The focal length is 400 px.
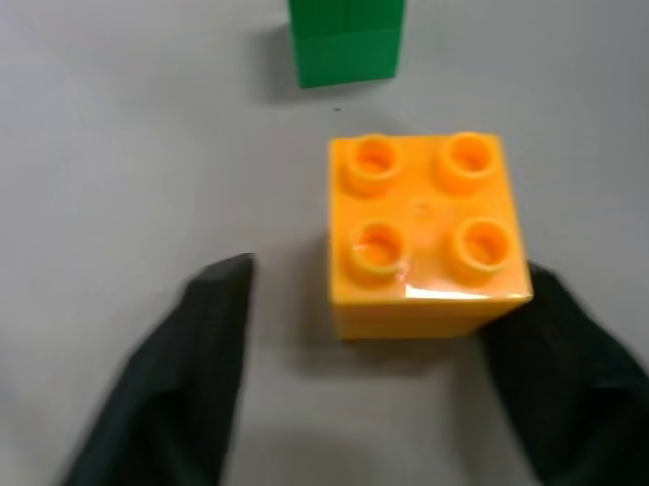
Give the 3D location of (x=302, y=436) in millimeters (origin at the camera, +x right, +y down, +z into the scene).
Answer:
(-5, 42, 86)

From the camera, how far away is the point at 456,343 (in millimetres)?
93

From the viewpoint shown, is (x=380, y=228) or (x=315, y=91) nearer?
(x=380, y=228)

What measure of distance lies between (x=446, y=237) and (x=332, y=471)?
0.179 feet

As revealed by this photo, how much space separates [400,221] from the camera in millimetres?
73

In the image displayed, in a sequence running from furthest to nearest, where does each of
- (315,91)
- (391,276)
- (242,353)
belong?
1. (315,91)
2. (242,353)
3. (391,276)

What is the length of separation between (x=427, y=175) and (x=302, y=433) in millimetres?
61

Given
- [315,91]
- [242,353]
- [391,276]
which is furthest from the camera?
[315,91]

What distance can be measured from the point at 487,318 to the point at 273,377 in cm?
4.9

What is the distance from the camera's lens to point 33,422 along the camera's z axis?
8.8cm

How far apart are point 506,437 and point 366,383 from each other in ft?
0.103

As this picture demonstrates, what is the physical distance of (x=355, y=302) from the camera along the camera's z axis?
0.068m

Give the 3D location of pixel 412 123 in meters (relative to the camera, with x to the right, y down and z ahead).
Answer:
(0.026, -0.036, 0.119)

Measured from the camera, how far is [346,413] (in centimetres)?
8.8

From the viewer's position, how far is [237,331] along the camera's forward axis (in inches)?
3.37

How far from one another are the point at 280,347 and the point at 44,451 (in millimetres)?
55

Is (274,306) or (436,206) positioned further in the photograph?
(274,306)

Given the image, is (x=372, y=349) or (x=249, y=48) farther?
(x=249, y=48)

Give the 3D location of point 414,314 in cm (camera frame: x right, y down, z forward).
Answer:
(1.7, 1.3, 7.5)

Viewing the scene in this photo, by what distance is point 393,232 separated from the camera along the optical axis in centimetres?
6.8

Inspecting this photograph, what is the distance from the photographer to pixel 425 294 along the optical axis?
6.7cm

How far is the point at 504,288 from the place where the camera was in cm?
6.8

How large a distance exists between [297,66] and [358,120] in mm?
24
